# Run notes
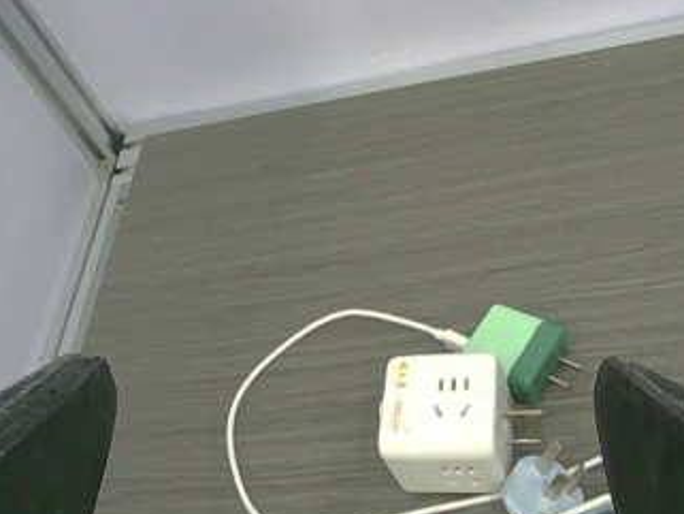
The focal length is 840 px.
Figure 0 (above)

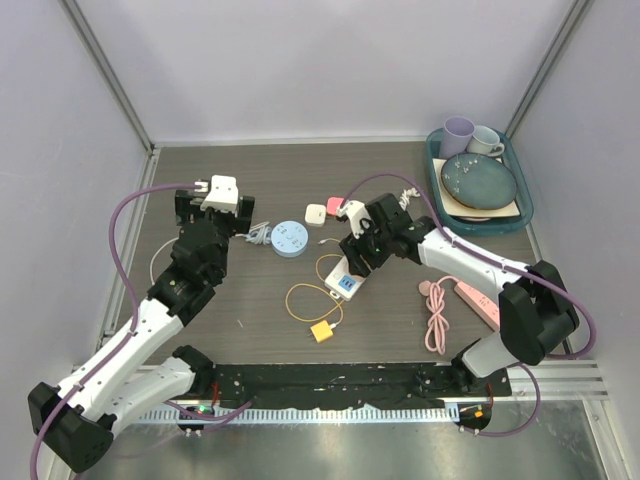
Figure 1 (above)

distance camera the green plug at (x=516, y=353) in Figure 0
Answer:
17.2 inches
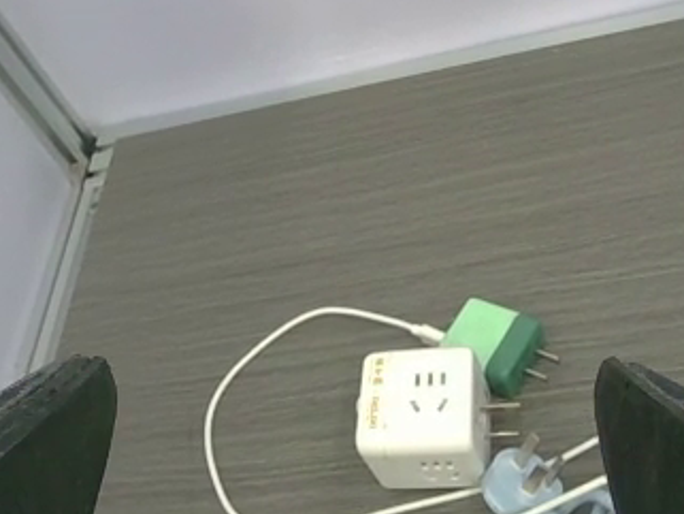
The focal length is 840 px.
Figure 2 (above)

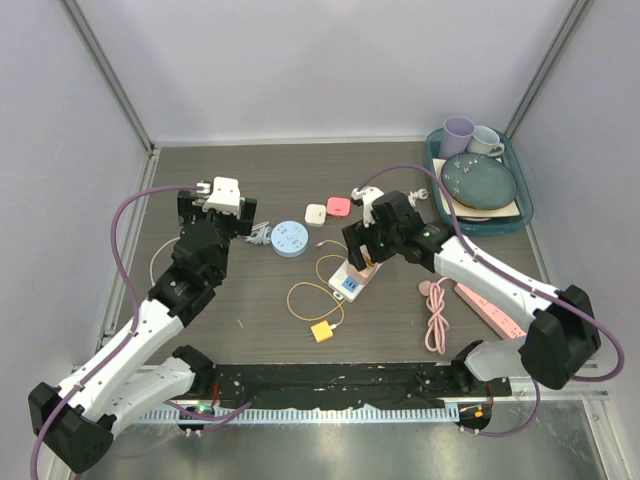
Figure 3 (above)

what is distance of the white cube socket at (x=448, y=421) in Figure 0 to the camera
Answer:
15.5 inches
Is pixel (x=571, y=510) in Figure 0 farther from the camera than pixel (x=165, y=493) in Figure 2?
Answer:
no
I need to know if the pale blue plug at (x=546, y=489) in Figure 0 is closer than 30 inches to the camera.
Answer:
yes
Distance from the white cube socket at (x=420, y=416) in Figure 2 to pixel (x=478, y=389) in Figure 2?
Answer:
1.3 inches
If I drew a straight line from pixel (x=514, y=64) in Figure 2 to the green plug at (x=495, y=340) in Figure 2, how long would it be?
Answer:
9.9 inches
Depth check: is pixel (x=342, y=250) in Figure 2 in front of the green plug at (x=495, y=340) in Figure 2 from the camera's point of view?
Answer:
no
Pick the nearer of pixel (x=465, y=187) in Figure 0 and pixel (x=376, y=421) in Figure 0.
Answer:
pixel (x=376, y=421) in Figure 0
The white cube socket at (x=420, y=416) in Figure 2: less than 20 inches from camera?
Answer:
yes
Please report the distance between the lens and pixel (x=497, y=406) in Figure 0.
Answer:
15.7 inches
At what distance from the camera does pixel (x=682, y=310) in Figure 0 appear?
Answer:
17.8 inches
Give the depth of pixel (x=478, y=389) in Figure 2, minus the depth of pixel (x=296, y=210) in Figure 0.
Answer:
-7.5 inches
